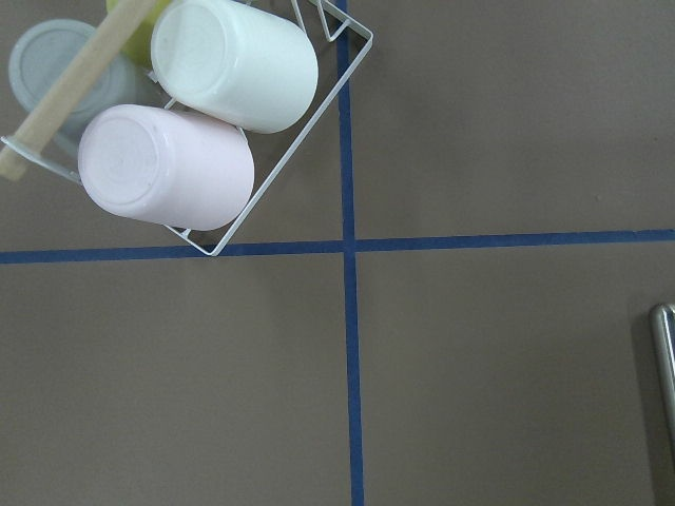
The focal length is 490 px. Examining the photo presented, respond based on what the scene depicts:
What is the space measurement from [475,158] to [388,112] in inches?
3.23

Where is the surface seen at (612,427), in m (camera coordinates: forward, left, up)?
(0.390, -0.219, -0.137)

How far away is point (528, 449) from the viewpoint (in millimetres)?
390

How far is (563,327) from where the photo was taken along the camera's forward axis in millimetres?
397

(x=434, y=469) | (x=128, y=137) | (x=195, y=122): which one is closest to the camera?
(x=128, y=137)

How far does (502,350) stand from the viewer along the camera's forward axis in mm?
396

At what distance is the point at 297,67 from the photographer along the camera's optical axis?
0.297 meters

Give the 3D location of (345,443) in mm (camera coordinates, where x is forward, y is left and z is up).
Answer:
(393, -6, -150)

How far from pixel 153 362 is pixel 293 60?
0.858ft

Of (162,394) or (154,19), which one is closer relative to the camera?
(154,19)

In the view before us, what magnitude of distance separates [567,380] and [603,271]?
0.093 metres

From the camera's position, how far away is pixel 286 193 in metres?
0.410

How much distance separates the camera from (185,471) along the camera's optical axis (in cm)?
39.3

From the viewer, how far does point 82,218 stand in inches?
16.15

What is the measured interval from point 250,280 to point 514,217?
0.733 feet

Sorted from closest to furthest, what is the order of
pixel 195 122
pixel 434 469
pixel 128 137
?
1. pixel 128 137
2. pixel 195 122
3. pixel 434 469

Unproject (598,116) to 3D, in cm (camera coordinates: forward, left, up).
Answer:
(41.0, -21.8, 11.7)

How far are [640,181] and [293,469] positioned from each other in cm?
36.9

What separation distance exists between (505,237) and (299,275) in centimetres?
17.3

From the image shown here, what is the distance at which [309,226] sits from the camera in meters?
0.407

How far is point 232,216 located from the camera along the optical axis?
317mm

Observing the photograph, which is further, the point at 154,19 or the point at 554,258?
the point at 554,258

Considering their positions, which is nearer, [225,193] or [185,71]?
[185,71]
